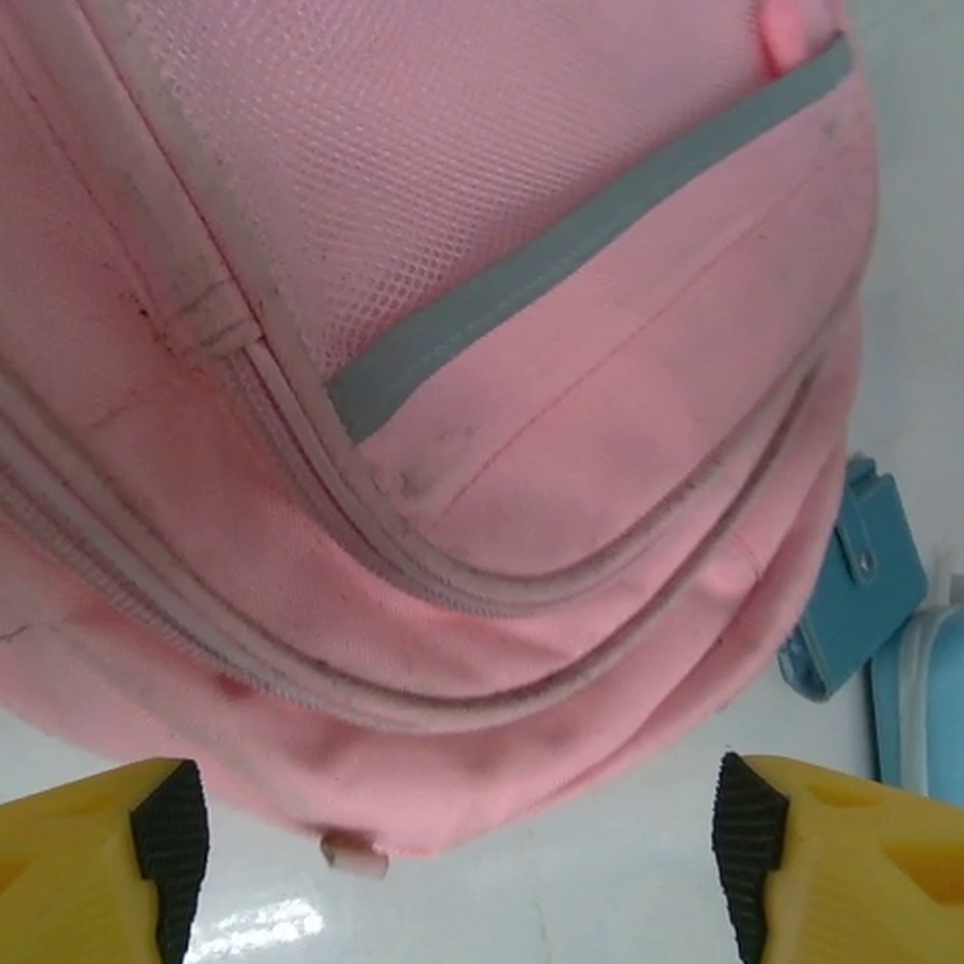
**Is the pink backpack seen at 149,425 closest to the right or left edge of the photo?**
left

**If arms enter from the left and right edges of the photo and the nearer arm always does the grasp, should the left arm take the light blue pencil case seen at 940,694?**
no

